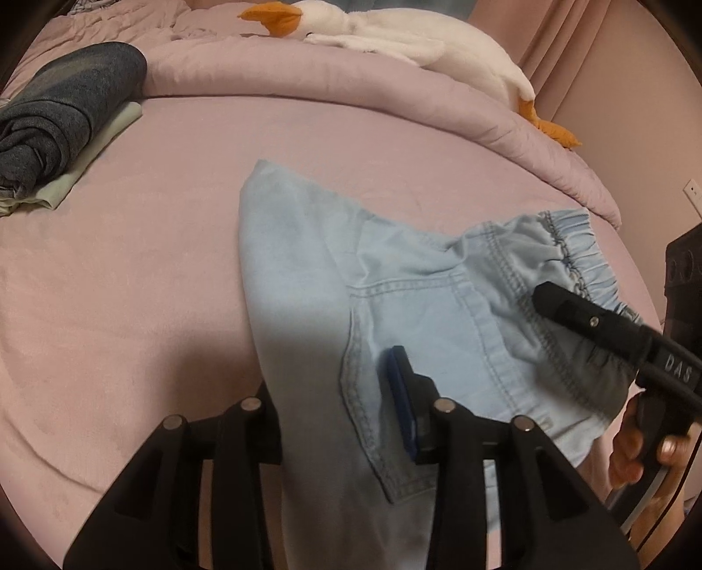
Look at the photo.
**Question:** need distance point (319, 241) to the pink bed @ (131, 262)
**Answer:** 115 mm

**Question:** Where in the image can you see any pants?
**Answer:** (395, 298)

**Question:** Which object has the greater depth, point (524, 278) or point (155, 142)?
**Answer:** point (155, 142)

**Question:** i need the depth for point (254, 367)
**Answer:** 113 mm

